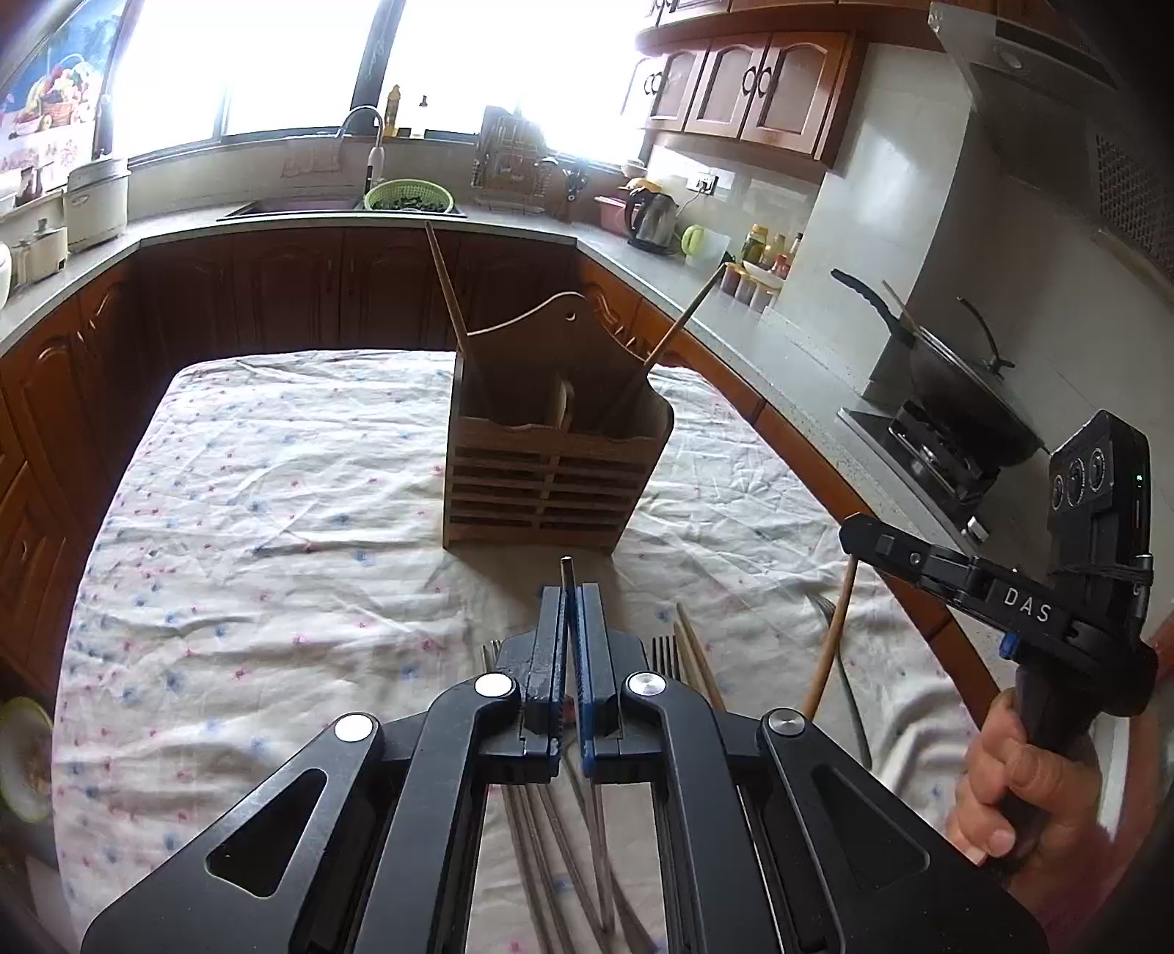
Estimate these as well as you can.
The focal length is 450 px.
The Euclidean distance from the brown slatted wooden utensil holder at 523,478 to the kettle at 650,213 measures 143 cm.
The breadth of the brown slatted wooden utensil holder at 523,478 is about 15 cm.
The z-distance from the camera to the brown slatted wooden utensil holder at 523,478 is 31 cm.
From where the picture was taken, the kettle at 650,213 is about 135 cm away.
